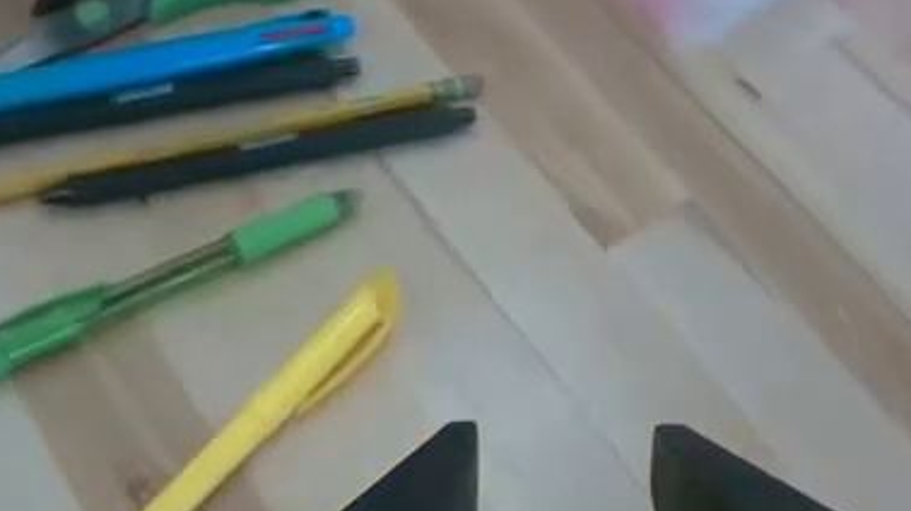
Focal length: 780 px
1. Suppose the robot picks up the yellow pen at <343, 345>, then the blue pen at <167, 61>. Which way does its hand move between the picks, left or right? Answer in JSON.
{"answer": "left"}
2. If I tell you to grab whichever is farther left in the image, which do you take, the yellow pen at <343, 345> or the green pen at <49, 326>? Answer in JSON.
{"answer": "the green pen"}
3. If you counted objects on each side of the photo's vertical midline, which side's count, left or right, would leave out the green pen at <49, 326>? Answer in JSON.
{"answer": "right"}
